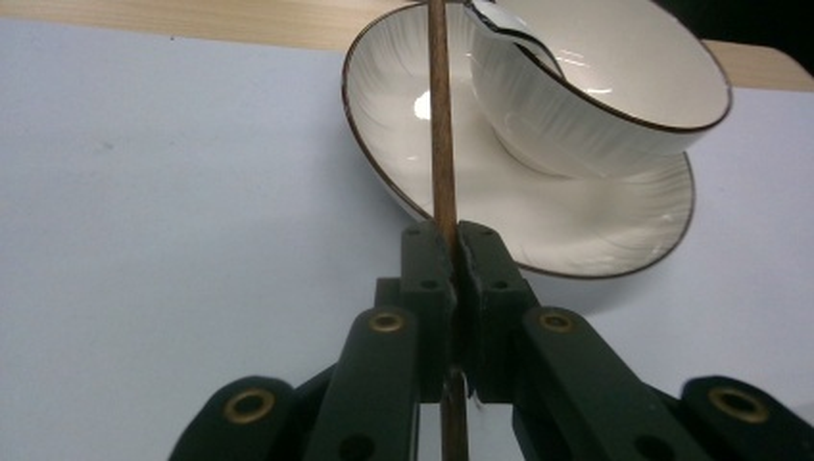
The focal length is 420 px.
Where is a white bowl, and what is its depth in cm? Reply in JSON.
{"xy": [592, 120], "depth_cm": 15.1}
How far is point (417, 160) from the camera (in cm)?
20.0
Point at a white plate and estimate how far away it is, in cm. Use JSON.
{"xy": [580, 227], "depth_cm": 20.3}
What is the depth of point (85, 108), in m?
0.18
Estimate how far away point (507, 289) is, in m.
0.07
